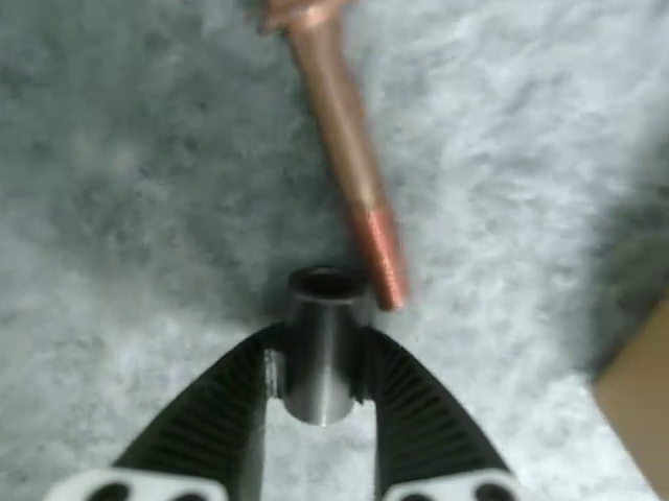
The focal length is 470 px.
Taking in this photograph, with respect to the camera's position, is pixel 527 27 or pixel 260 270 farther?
pixel 260 270

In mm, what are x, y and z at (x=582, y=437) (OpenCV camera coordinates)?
(65, 52, 131)

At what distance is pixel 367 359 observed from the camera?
0.112m

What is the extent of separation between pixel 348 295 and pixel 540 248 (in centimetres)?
4.7

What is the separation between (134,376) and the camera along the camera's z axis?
12.9 cm

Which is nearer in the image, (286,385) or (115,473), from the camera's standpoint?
(115,473)

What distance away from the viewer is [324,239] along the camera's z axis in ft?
0.367

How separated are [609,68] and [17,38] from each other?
12.1cm

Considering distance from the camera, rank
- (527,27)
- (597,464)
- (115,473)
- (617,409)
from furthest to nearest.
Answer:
(597,464) > (617,409) > (527,27) > (115,473)

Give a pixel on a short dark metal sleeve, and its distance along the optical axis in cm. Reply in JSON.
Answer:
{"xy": [323, 313], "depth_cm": 10.1}

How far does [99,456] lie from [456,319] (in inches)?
4.37

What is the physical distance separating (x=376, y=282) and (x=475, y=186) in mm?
31

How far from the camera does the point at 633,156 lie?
102mm

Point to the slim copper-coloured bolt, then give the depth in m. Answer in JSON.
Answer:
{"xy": [341, 156], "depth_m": 0.096}

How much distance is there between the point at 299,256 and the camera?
11.4 cm

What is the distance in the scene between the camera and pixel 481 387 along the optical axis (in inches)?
4.97

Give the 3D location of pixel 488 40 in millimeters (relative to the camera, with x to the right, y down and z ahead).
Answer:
(28, -42, 94)

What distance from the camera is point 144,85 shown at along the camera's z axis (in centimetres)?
9.9

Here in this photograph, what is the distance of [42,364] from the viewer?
12.8cm

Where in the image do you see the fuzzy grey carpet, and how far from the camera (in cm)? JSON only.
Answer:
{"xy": [125, 156], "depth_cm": 10.6}
